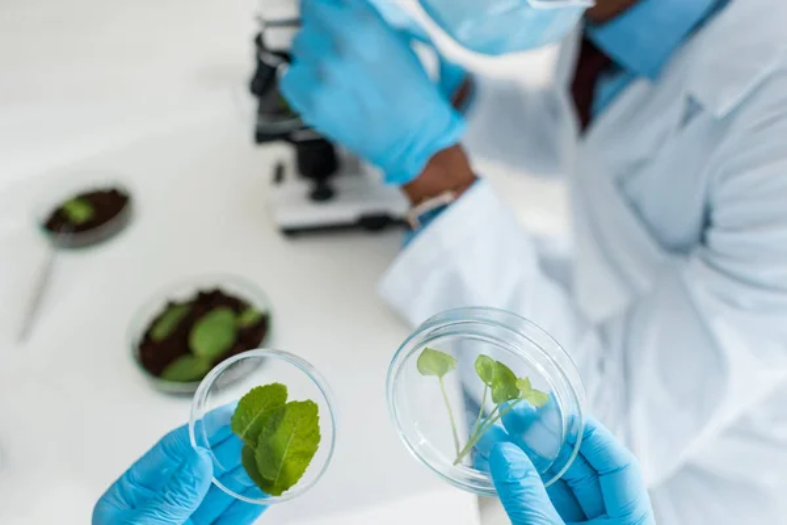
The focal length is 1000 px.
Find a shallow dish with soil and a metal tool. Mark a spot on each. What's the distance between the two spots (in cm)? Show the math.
Shallow dish with soil: at (198, 330), depth ≈ 71.4 cm
Metal tool: at (42, 282), depth ≈ 77.6 cm
Difference across the image ≈ 13.8 cm
Depth difference = 77.6 - 71.4 = 6.2 cm
Distance = √(difference across the image² + depth difference²) = √(13.8² + 6.2²) = 15.1 cm
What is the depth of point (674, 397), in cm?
72.4
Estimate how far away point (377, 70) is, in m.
0.744
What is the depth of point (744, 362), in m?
0.694
